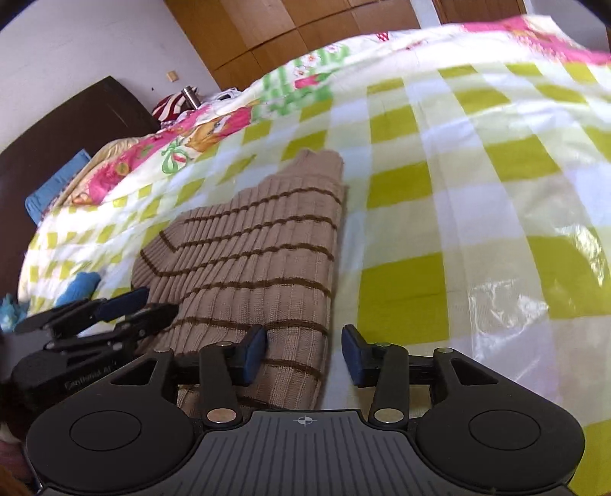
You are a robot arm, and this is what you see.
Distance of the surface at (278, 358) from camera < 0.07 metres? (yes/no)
No.

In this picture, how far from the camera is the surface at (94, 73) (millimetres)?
1006 millimetres.

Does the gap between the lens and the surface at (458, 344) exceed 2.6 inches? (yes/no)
Yes.

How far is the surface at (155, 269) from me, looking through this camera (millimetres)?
238 millimetres.

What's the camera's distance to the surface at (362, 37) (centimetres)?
71.7 centimetres.

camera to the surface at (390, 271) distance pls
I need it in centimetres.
16.7 centimetres.

